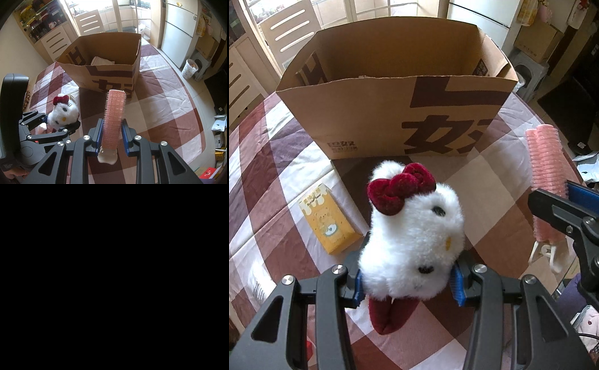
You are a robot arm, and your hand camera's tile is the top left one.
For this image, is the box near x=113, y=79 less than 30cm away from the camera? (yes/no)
yes
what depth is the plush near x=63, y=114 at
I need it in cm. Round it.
13cm
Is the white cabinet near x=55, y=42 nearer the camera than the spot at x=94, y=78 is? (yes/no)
no
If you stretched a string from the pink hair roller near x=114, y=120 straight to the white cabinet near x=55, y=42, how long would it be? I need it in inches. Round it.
51in
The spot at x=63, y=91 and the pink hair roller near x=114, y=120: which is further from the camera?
the spot at x=63, y=91
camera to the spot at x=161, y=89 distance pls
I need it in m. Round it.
0.29m
